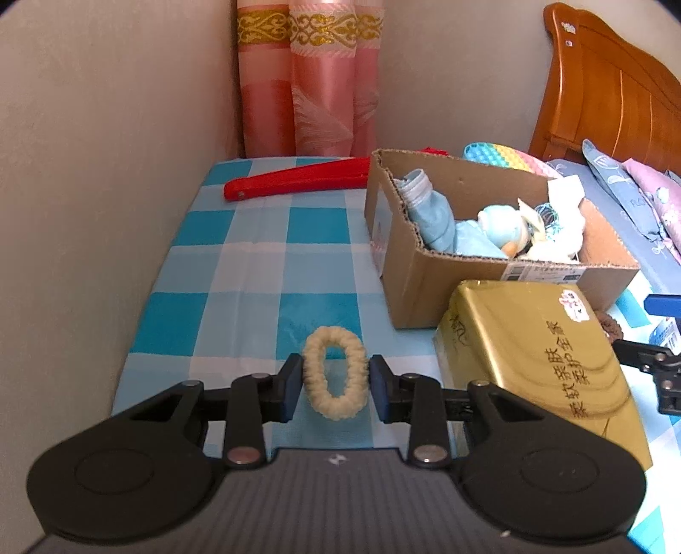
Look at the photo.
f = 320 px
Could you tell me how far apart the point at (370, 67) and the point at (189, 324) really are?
Roughly 0.494 meters
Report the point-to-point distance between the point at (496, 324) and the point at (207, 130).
Roughly 0.378 meters
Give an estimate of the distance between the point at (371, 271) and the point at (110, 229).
Roughly 0.198 meters
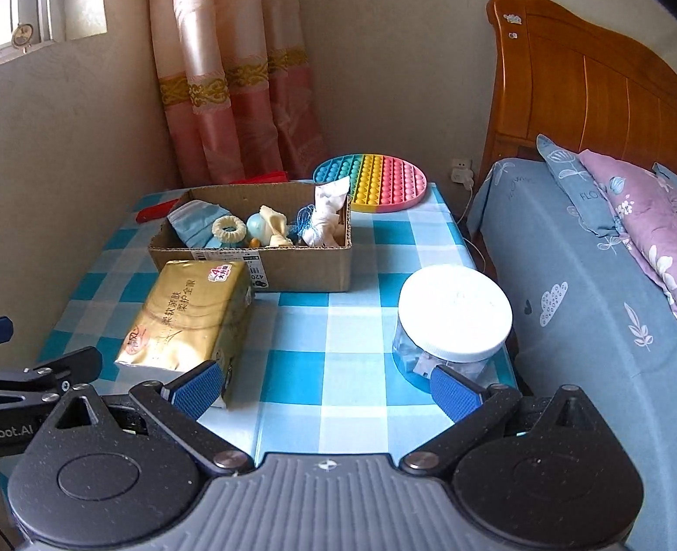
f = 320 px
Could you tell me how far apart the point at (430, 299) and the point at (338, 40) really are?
Roughly 1.037 meters
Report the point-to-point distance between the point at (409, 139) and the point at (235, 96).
Roughly 0.753 meters
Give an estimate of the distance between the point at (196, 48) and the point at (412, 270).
Roughly 0.524 meters
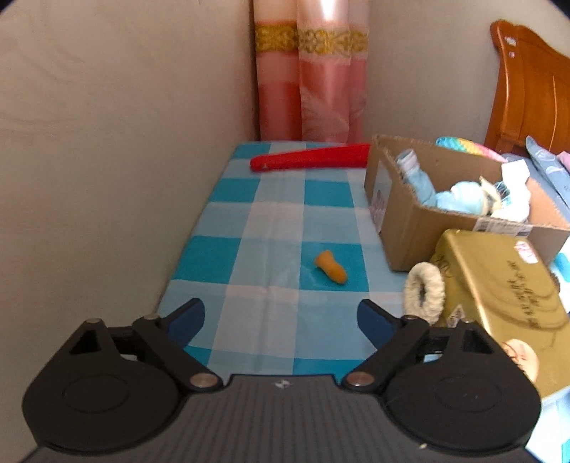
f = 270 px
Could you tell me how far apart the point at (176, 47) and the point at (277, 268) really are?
Roughly 0.217 meters
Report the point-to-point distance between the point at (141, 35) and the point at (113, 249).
Roughly 0.149 meters
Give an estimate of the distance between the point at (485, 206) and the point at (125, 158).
Roughly 0.329 meters
